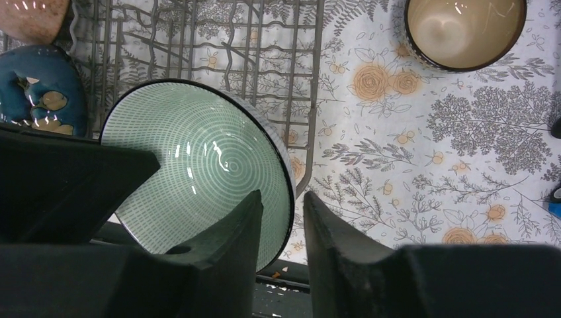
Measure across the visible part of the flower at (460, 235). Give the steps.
Actual size ≈ 3.6 cm
Edges: (444, 235), (474, 235)
Size in the image = 474 - 444 = 30 px
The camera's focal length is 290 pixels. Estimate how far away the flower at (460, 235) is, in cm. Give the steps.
Depth = focal length · actual size / size in the image = 290 · 3.6 / 30 = 34.8 cm
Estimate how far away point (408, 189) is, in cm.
34.4
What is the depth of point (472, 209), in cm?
33.8
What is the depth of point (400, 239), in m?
0.347
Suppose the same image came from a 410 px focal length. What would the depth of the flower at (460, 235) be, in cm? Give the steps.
Depth = focal length · actual size / size in the image = 410 · 3.6 / 30 = 49.2 cm
